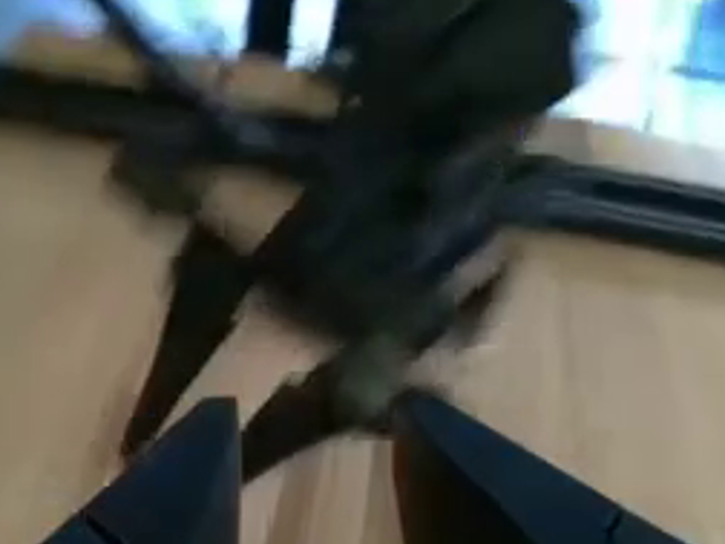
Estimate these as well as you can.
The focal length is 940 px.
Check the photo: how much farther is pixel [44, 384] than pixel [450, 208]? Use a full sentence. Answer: Along the depth axis, pixel [44, 384] lies beyond pixel [450, 208] by 17.5 cm.
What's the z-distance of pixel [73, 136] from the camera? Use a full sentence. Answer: In camera coordinates, pixel [73, 136] has a depth of 69.9 cm.
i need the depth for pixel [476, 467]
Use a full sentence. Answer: The camera's distance to pixel [476, 467] comes out to 8.5 cm.
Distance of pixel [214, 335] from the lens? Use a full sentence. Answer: Pixel [214, 335] appears at a camera distance of 33.5 cm.
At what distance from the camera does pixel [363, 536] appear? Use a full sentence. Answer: Measured from the camera, pixel [363, 536] is 46.6 cm away.
